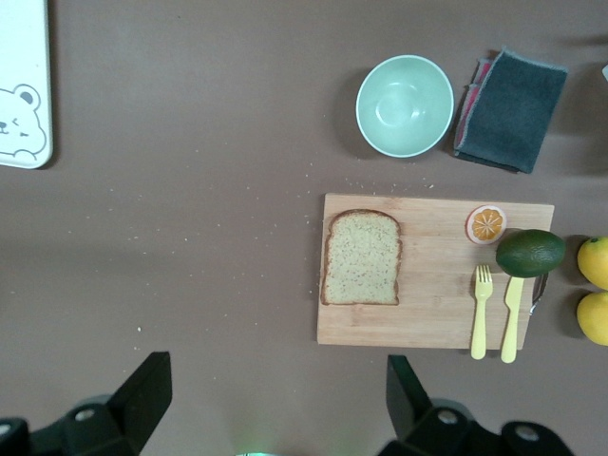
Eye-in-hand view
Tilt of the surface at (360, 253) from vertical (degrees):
86 degrees
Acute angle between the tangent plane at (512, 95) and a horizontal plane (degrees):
4 degrees
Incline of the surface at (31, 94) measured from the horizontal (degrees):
1 degree
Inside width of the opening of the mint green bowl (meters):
0.11 meters
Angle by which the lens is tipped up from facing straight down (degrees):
15 degrees
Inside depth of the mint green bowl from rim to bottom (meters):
0.04 meters
